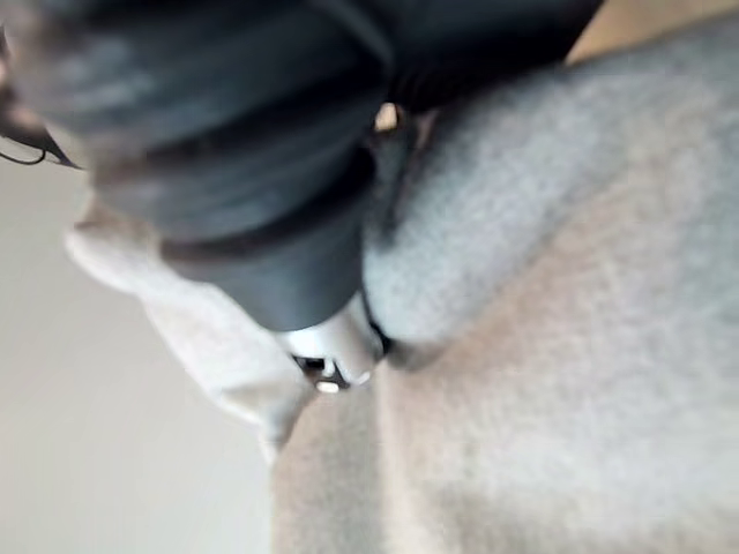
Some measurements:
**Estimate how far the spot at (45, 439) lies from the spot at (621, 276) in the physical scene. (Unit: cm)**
101.8 cm.

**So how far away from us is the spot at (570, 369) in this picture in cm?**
6.7 cm.

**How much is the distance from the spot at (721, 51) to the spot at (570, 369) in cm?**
6.3 cm.

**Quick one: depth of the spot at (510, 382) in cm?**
7.3 cm.

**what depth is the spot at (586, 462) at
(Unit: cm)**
6.6 cm.

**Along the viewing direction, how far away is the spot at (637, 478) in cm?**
6.2 cm.

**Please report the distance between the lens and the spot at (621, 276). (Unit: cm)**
6.5 cm.

